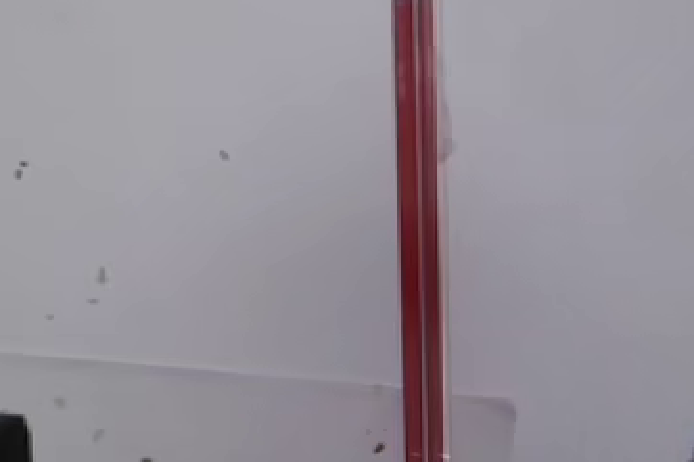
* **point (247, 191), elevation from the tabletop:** 0.0 cm.
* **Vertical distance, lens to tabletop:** 24.4 cm.
